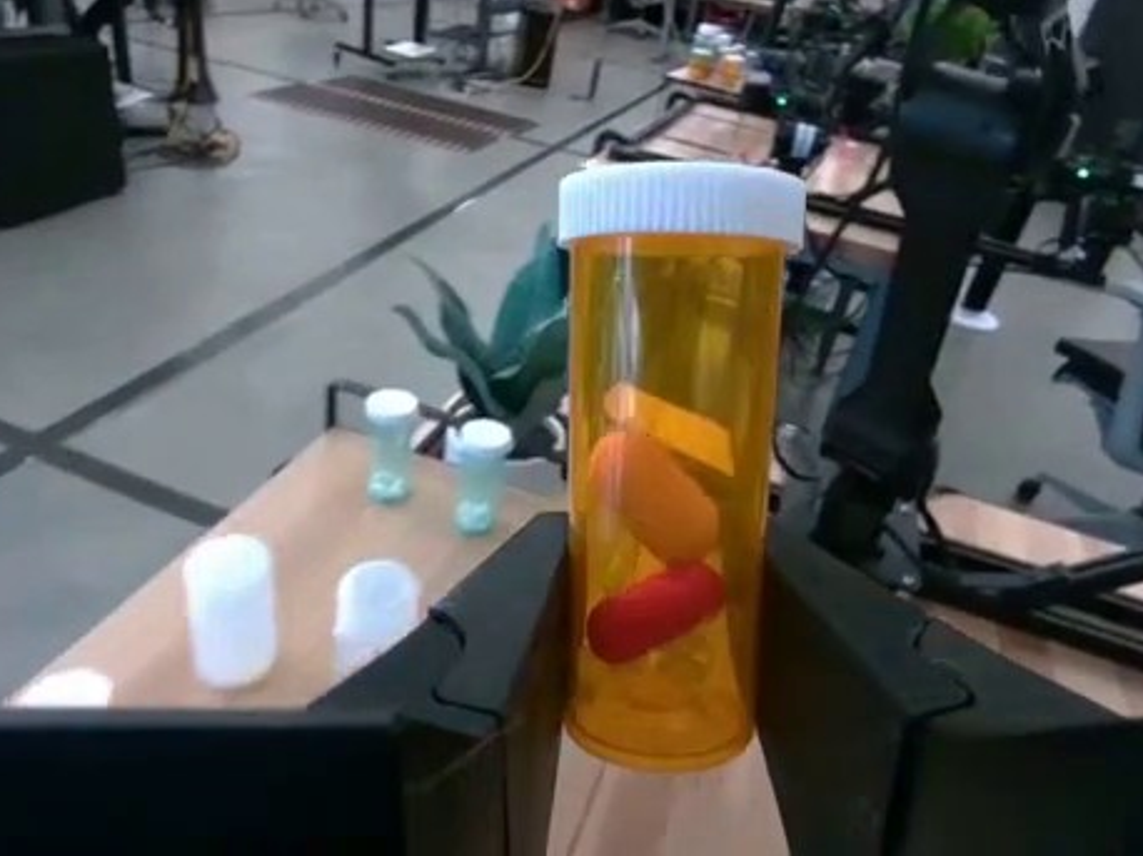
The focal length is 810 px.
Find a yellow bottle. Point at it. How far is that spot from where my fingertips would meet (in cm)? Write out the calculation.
Where the fingertips would meet: pixel (666, 555), depth ≈ 11.0 cm
Yellow bottle: pixel (677, 230), depth ≈ 8.2 cm
Forward = object depth - fingertip depth = 8.2 - 11.0 = -2.8 cm
Right of the fingertips ≈ -0.1 cm
Down from the fingertips ≈ -3.8 cm
Total distance = √(forward² + right² + down²) = √((-2.8)² + (-0.1)² + (-3.8)²) = 4.7 cm
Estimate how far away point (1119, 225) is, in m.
1.481
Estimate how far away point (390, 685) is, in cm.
6.2
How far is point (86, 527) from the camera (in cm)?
175.6
